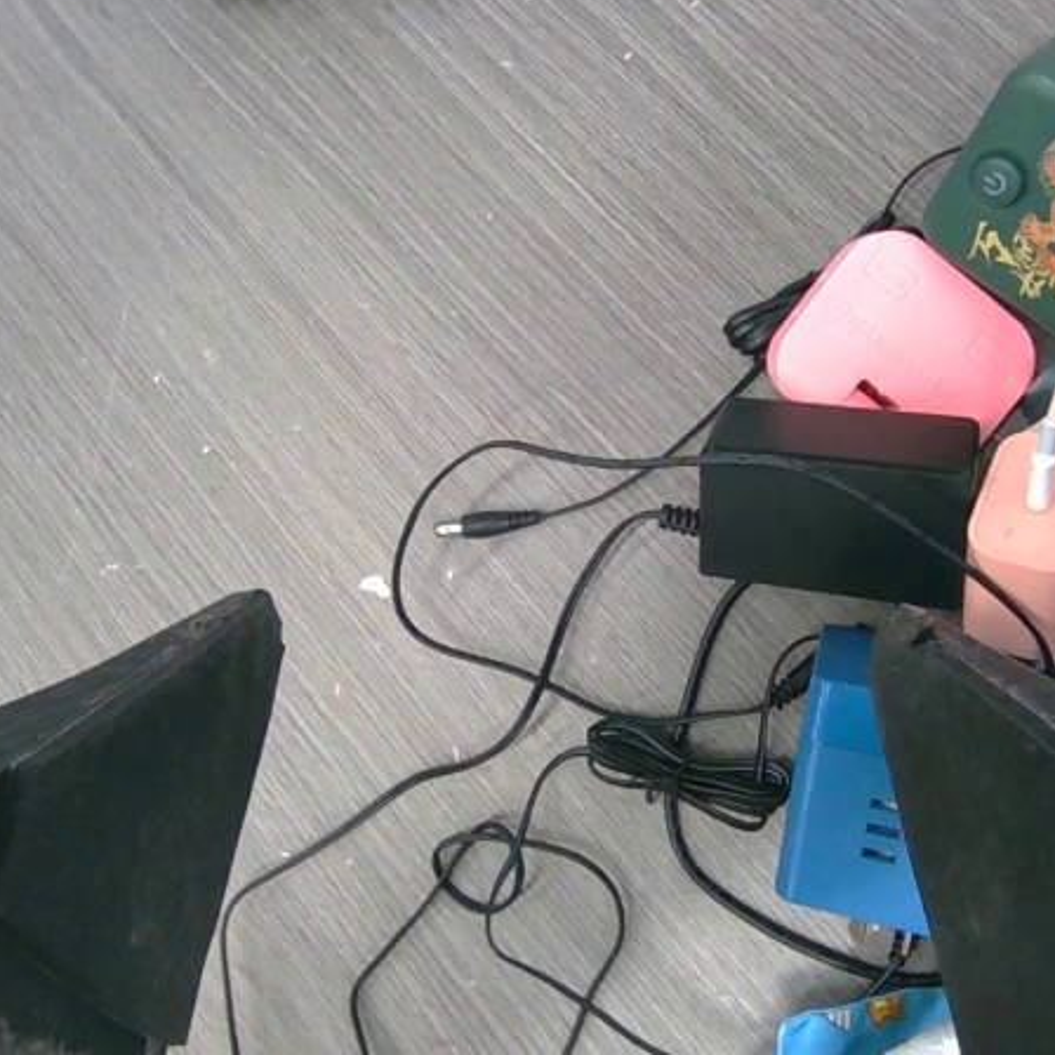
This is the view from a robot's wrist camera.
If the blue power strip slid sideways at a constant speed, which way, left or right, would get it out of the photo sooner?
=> right
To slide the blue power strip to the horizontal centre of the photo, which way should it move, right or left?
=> left
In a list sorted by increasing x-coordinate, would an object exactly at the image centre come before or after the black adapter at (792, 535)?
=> before
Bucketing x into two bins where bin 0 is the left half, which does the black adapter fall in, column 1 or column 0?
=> column 1
